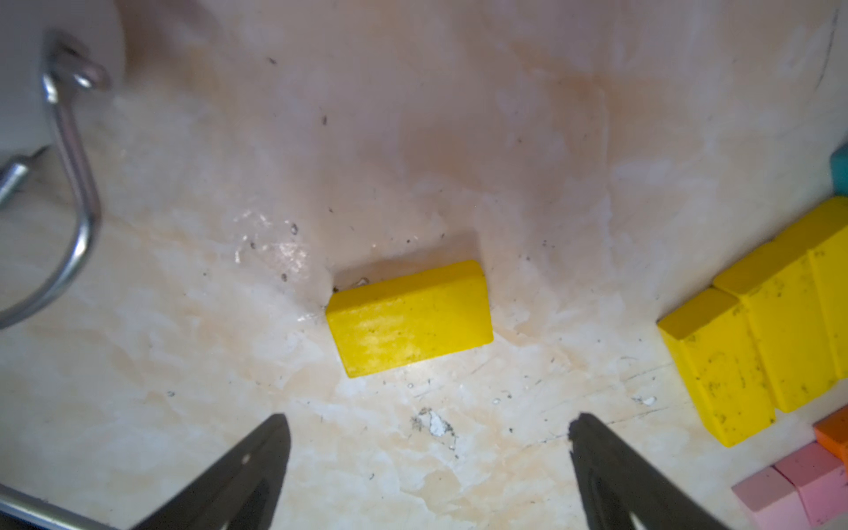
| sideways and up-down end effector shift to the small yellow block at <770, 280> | Right: 0.15m and up: 0.02m |
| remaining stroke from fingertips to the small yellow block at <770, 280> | 0.05m |
